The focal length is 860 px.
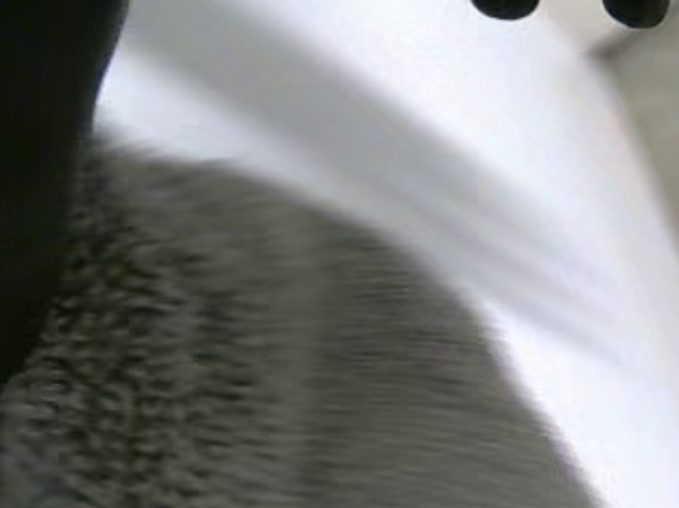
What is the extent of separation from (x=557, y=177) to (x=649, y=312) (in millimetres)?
116

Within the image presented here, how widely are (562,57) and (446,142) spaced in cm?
37.2

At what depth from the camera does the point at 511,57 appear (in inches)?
26.40

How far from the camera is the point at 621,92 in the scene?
863 millimetres

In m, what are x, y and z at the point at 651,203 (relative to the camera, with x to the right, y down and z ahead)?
(0.284, -0.047, 0.759)

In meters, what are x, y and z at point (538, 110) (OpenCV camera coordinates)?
(0.151, -0.109, 0.646)

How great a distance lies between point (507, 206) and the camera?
0.49 meters

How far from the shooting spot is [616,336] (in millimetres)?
509

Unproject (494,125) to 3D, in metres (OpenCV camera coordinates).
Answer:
(0.100, -0.083, 0.553)

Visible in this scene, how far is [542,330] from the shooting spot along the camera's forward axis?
431 millimetres

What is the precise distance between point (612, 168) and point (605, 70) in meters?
0.21

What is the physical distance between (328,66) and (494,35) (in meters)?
0.29

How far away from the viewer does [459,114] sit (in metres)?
0.52

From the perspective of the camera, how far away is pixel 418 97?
48.2 centimetres

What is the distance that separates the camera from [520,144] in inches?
22.40

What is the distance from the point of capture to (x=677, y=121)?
0.80 metres
